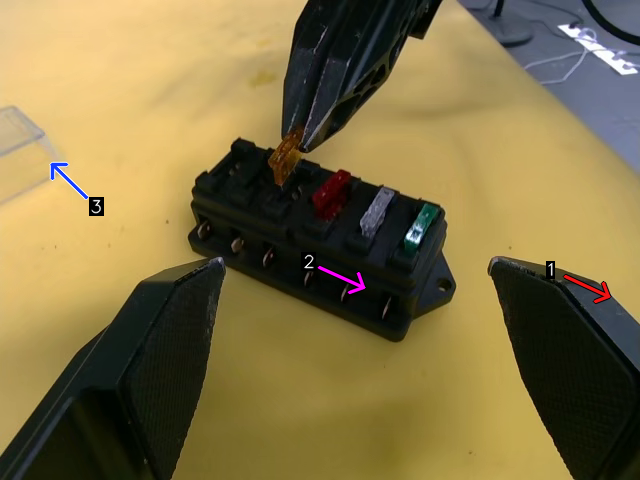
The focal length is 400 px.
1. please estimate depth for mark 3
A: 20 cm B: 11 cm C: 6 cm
A
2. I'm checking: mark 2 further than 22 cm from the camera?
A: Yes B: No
B
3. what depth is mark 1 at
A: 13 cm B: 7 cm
B
